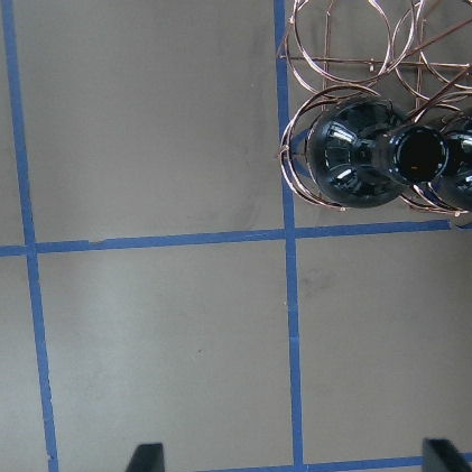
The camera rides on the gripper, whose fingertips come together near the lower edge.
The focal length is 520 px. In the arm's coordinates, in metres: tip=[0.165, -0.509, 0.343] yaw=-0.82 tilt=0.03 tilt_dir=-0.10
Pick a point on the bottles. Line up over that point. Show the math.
Bottles: at (357, 157)
Spot straight below the gripper: (258, 304)
Error right in the picture ≈ 0.055 m
Error up in the picture ≈ 0.114 m
Picture right, in the arm's axes = (cos(yaw), sin(yaw)) = (cos(-0.82), sin(-0.82)) = (0.682, -0.731)
Picture up, in the arm's axes = (-sin(yaw), cos(yaw)) = (0.731, 0.682)
Move = error right × picture right + error up × picture up = 0.055 × (0.682, -0.731) + 0.114 × (0.731, 0.682) = (0.121, 0.038) m
New position = tip + move = (0.165, -0.509) + (0.121, 0.038) = (0.286, -0.471) m
Length of the move = √(0.121² + 0.038²) = 0.127 m
Already lined up (within 0.02 m)? 0.127 ≥ 0.02, so no
